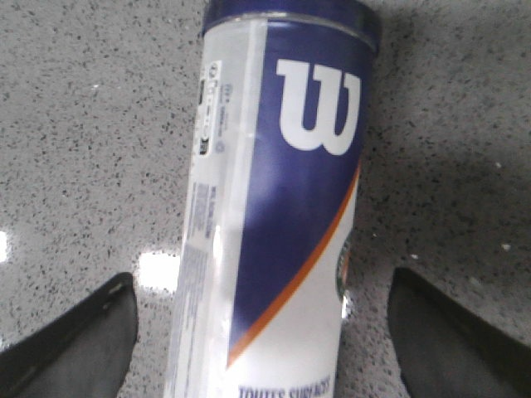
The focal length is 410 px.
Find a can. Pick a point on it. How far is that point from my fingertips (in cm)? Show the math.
Where the fingertips would meet: at (273, 301), depth: about 11.7 cm
Can: at (280, 120), depth: about 14.7 cm
Ahead = object depth - fingertip depth = 14.7 - 11.7 = 3.0 cm
Right of the fingertips: about 0.4 cm
Down from the fingertips: about -5.7 cm
Distance = sqrt(ahead^2 + right^2 + down^2) = sqrt(3.0^2 + 0.4^2 + (-5.7)^2) = 6.5 cm
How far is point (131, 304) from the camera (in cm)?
10.8
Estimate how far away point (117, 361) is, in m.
0.10
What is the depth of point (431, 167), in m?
0.21
